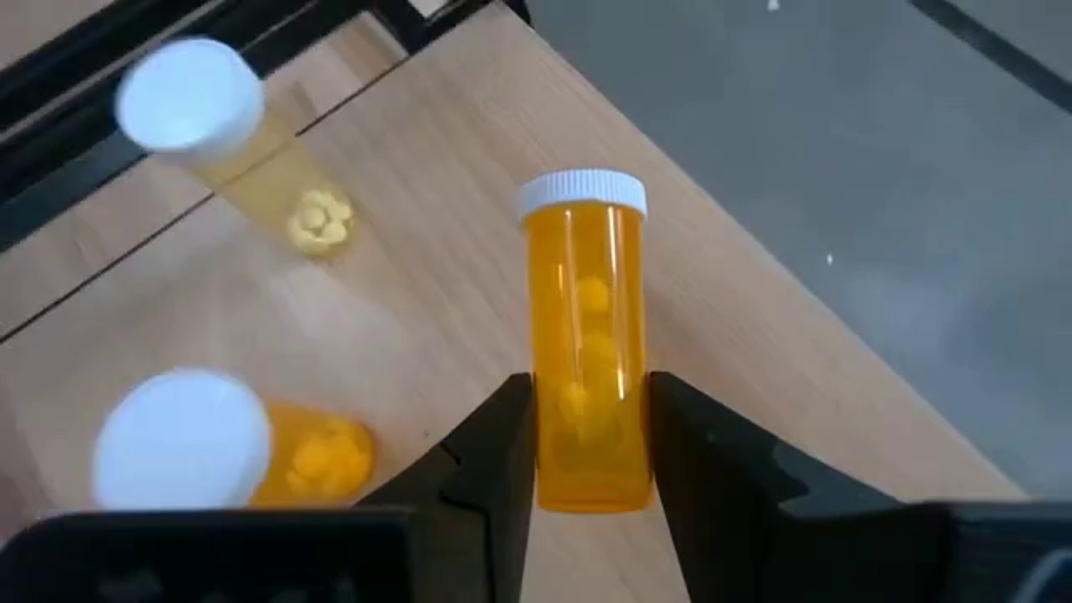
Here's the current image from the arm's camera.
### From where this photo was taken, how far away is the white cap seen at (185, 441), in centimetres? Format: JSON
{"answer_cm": 8.7}

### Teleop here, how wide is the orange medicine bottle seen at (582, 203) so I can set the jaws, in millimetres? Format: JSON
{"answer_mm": 21}

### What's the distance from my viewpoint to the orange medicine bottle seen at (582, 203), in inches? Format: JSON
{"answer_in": 4.0}

